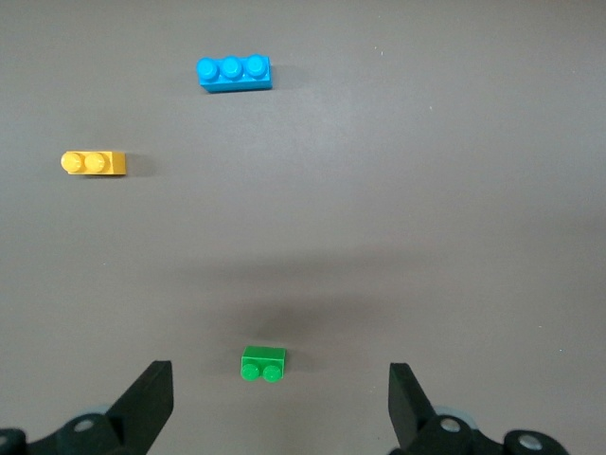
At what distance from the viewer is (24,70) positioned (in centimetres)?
51.6

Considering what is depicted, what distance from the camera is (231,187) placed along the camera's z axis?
1.775 ft

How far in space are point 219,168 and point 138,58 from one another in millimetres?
189

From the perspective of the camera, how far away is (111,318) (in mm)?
567

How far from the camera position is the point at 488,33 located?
0.514 meters

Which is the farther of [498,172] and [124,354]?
[124,354]

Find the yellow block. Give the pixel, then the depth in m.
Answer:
[96,164], 0.486 m

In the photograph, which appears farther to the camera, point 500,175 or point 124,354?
point 124,354

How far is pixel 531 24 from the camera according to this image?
1.682 feet

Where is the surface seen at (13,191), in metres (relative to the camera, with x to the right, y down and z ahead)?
(-0.433, -0.060, 0.539)

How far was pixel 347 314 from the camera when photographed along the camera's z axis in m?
0.568

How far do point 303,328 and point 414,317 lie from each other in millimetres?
173

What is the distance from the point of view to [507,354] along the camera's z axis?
0.579 meters

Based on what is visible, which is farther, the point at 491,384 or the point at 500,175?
the point at 491,384

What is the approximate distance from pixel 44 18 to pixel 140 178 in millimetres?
251

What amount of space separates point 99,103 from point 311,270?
39.2 centimetres

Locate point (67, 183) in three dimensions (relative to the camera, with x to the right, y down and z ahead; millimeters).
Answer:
(-352, -71, 538)

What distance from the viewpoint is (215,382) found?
1.912 feet
